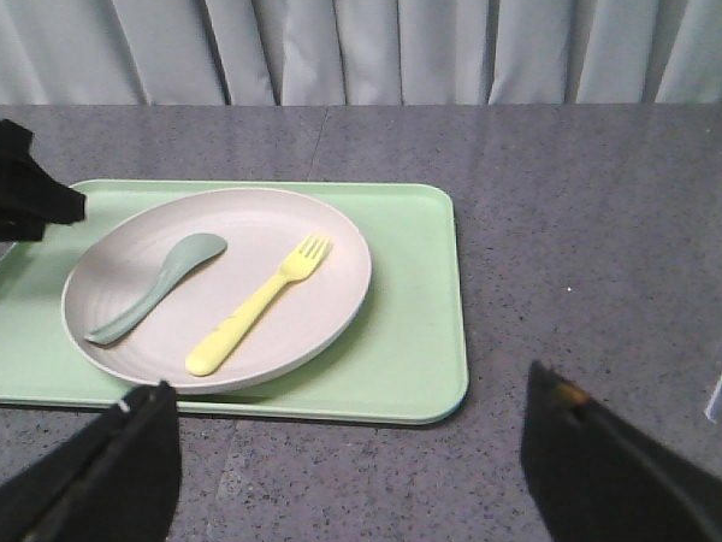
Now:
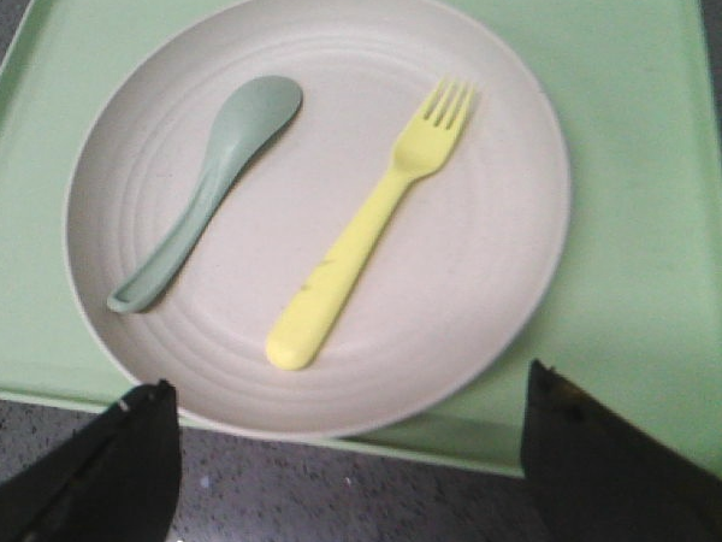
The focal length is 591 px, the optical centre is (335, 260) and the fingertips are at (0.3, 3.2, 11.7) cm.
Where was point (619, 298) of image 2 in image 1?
[404, 339]
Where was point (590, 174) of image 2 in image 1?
[393, 283]
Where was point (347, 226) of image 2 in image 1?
[246, 301]
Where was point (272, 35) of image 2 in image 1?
[211, 214]
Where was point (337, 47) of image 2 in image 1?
[250, 222]
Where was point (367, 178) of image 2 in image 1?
[262, 282]
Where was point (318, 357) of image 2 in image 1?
[220, 368]
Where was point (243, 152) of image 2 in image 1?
[186, 267]
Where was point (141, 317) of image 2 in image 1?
[103, 351]
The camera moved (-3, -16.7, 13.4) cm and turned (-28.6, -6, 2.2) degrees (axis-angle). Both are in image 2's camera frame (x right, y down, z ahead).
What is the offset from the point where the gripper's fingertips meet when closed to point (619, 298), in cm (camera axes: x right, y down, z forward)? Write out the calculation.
Same point in image 1: (404, 339)
Lens distortion: small
Corrected for the turn = (404, 339) rotated by (28.6, 6, -2.2) degrees = (473, 27)
Shift in y = 27 − 298 = -271 px
Pixels from centre = 27 − 260 = -233 px
Depth = (focal length × move down − pixels from centre × move ahead) ÷ shift = (591 × (-16.7) − (-233) × 13.4) ÷ (-271) = (-9869.7 − (-3122.2)) ÷ (-271) = -6747.5 ÷ (-271) = 24.9 cm
Right of the camera ≈ 11.8 cm
Down from the camera ≈ 1.6 cm
Offset = (right, down, depth) − fingertips = (11.8, 1.6, 24.9) − (0.3, 3.2, 11.7) = (11.5, -1.6, 13.2) cm
If I closed now, would that point be between the fingertips? no
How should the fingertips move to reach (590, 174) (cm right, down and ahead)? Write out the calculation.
Same point in image 1: (393, 283)
Lens distortion: small
Corrected for the turn = (393, 283) rotated by (28.6, 6, -2.2) degrees = (463, -40)
Shift in y = -40 − 174 = -214 px
Pixels from centre = -40 − 260 = -300 px
Depth = (focal length × move down − pixels from centre × move ahead) ÷ shift = (591 × (-16.7) − (-300) × 13.4) ÷ (-214) = (-9869.7 − (-4020)) ÷ (-214) = -5849.7 ÷ (-214) = 27.3 cm
Right of the camera = (x − centre x) × depth ÷ focal length = (590 − 335) × 27.3 ÷ 591 = 11.8 cm
Down from the camera = (y − centre y) × depth ÷ focal length = (174 − 260) × 27.3 ÷ 591 = -4.0 cm
Offset = (right, down, depth) − fingertips = (11.8, -4.0, 27.3) − (0.3, 3.2, 11.7) = (11.5, -7.2, 15.6) cm
If I closed now, would that point be between the fingertips? no
